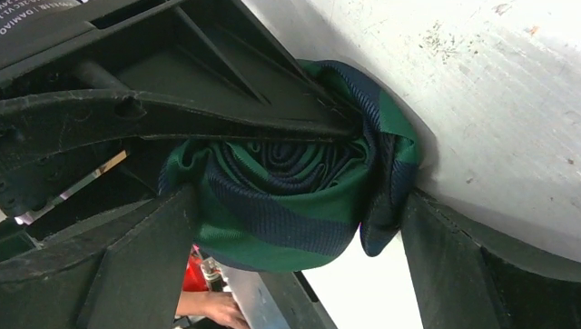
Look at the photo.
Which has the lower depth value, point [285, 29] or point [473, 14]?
Point [473, 14]

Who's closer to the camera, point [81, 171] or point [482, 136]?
Point [482, 136]

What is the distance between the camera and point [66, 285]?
70 millimeters

